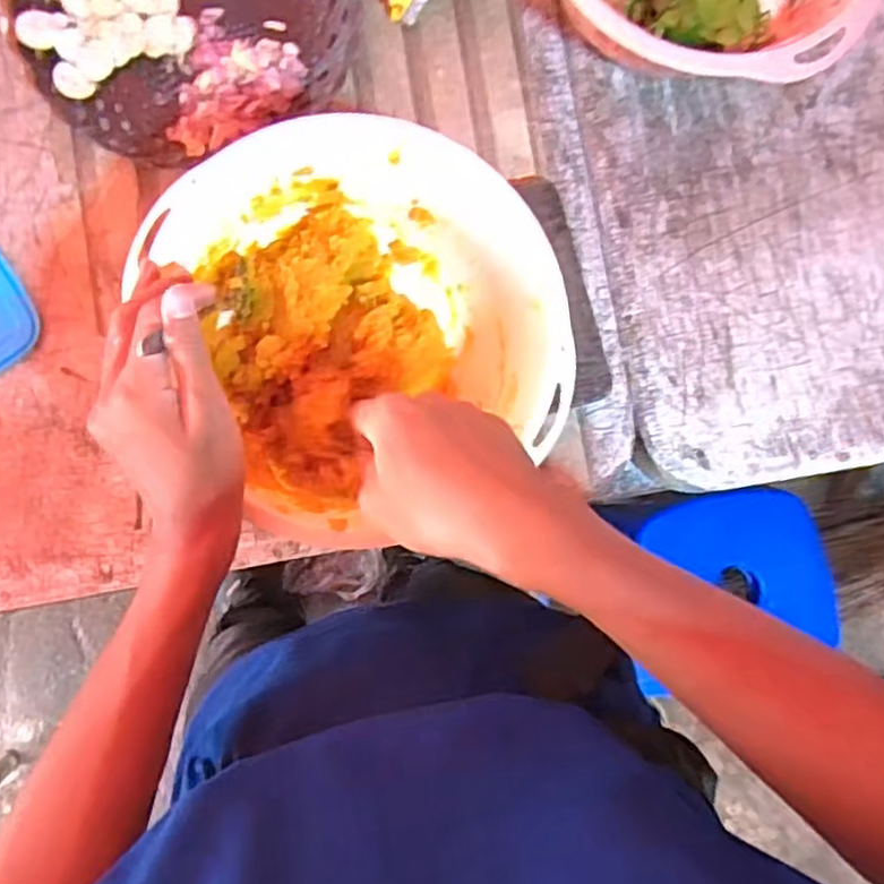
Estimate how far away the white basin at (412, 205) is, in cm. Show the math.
Endpoints: (180, 179), (393, 545)
Real span ≈ 27.2 cm
Span in pixels = √((393 - 180)² + (545 - 179)²) = 423 px
Focal length ≈ 740 px
Depth = focal length · real span / span in pixels = 740 · 27.2 / 423 = 47.6 cm
